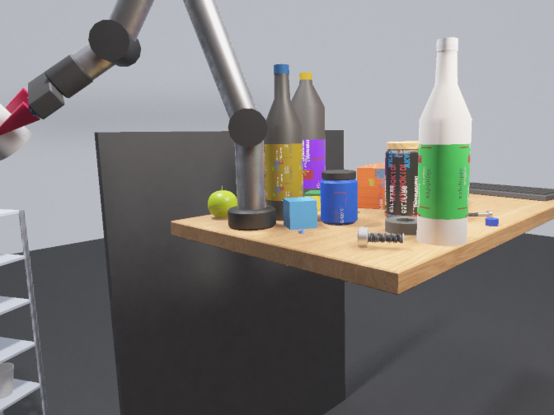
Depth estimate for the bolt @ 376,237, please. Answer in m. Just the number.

0.655

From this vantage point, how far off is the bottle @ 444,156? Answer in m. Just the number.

0.638

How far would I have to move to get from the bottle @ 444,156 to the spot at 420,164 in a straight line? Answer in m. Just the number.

0.044

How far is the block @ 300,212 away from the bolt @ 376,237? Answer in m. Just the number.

0.185

